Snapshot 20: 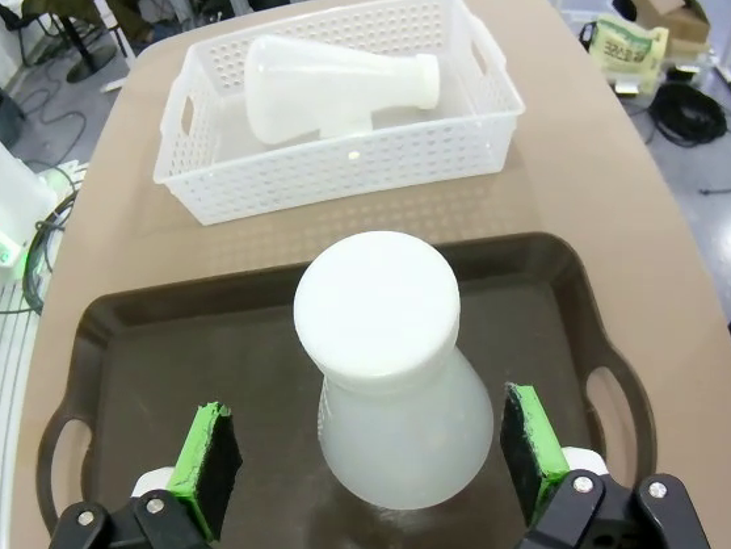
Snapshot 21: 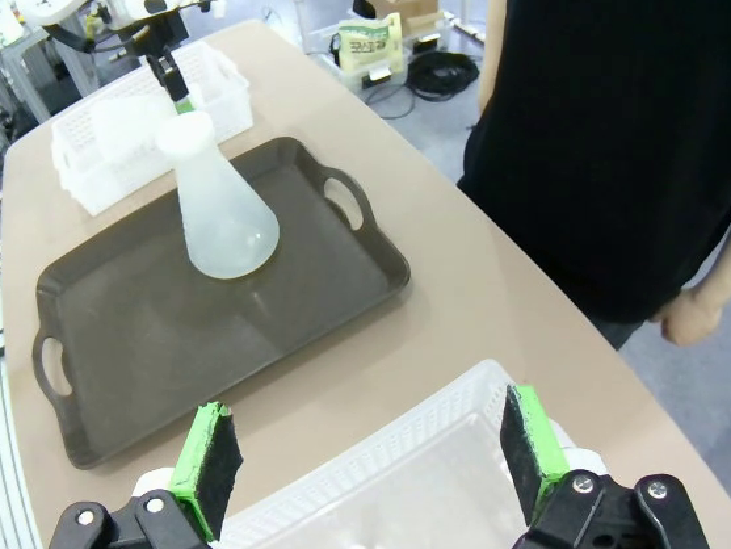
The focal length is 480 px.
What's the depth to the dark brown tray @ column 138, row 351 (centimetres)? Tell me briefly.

About 45.9 cm from the camera.

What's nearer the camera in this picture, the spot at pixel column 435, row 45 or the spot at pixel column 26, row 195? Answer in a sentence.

The spot at pixel column 26, row 195 is closer to the camera.

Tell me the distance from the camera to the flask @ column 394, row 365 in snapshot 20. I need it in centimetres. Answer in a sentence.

I'd say 13.0 cm.

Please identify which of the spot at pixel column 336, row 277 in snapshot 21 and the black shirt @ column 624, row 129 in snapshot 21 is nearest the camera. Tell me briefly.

The black shirt @ column 624, row 129 in snapshot 21.

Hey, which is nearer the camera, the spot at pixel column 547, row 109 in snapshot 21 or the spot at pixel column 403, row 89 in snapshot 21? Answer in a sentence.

The closer one is the spot at pixel column 547, row 109 in snapshot 21.

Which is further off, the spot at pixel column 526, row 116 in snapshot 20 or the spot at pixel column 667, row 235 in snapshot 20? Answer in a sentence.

I think the spot at pixel column 526, row 116 in snapshot 20.

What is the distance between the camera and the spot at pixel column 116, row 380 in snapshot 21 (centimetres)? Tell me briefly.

About 44.3 cm from the camera.

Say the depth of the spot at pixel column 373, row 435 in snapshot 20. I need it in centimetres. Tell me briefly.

About 16.9 cm from the camera.

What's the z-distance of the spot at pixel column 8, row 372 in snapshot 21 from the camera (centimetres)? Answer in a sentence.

It's about 46.1 cm away.

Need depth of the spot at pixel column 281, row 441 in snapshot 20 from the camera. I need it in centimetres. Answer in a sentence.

It's 29.3 cm away.

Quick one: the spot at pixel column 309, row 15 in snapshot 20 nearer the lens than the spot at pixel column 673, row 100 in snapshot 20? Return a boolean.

True

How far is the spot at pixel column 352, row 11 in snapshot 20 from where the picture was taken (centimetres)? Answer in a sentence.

That's 43.1 cm.

